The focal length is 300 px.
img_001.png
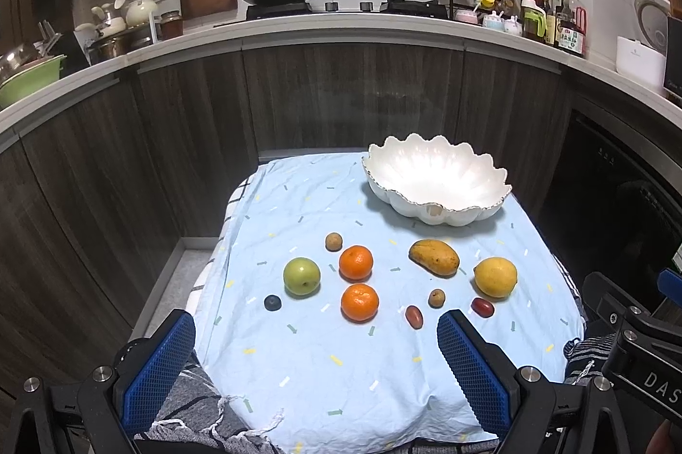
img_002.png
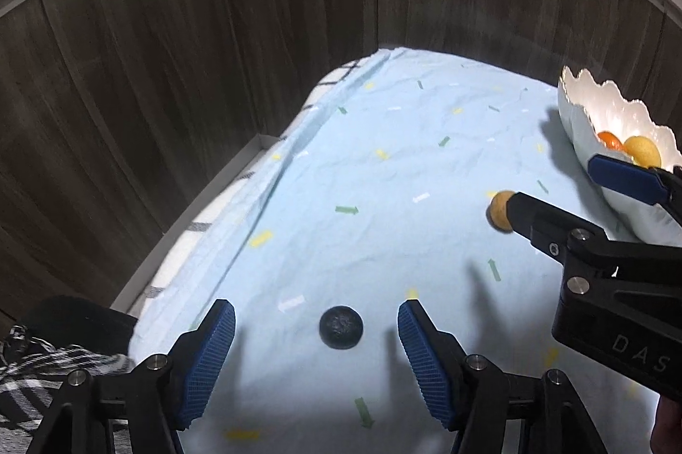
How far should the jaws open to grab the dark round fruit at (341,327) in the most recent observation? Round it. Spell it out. two centimetres
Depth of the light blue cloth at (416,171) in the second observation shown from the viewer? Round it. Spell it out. twenty-one centimetres
